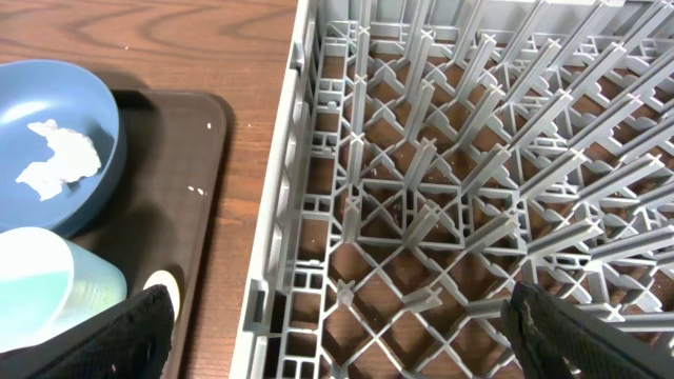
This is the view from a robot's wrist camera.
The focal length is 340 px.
Compared with the jaws, the light blue cup seen at [38, 306] is off to the left.
Along the gripper's pointing direction, the dark brown tray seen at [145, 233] lies ahead of the fingertips by 196 millimeters.
The dark brown tray lies to the gripper's left.
As far as I can tell, the light blue cup seen at [38, 306] is 260 millimeters from the camera.
